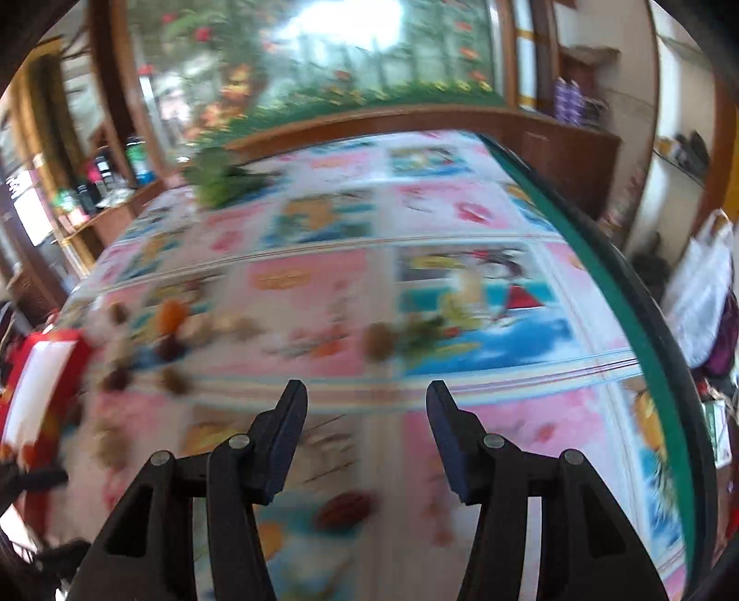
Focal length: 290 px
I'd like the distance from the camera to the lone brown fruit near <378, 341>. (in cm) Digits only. 18.0
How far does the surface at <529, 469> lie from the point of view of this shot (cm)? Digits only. 6.2
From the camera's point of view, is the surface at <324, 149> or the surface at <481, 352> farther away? surface at <324, 149>
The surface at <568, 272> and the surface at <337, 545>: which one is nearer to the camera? surface at <337, 545>
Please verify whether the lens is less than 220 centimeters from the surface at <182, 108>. Yep
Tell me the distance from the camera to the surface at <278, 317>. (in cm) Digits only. 20.7
